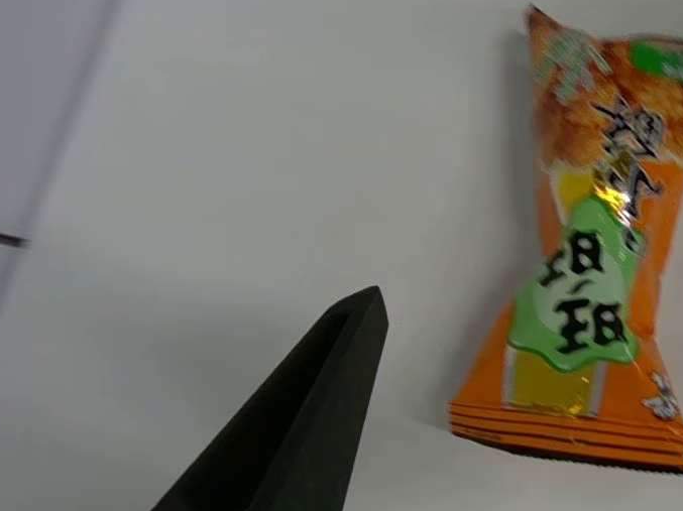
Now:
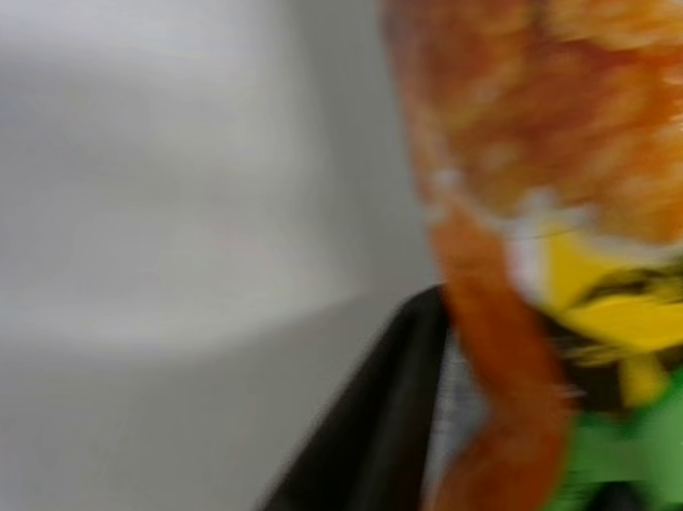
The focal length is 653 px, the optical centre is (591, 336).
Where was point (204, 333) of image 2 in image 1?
[469, 238]
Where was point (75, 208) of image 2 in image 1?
[440, 191]
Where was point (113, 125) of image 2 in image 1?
[459, 165]
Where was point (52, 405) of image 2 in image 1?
[412, 259]
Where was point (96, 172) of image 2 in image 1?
[449, 180]
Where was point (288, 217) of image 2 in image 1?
[508, 200]
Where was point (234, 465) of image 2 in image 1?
[467, 291]
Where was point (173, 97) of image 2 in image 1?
[480, 157]
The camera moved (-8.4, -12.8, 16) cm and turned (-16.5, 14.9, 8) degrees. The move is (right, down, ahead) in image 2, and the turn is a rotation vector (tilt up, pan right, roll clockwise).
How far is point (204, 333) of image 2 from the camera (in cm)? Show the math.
In image 1: (469, 238)
Lens distortion: small
With the camera's turn undone = (469, 238) rotated by (16.5, -14.9, -8) degrees = (228, 46)
Disparity in y = 46 - 333 = -287 px
Pixels from centre = 46 - 336 = -290 px
Depth = (focal length * move down - pixels from centre * move ahead) / disparity = (653 * (-12.8) - (-290) * 16) / (-287) = (-8358.4 - (-4640)) / (-287) = -3718.4 / (-287) = 13.0 cm
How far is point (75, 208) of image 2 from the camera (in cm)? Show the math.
In image 1: (440, 191)
Lens distortion: too large to triangulate
Depth by eye ~ 12.2 cm
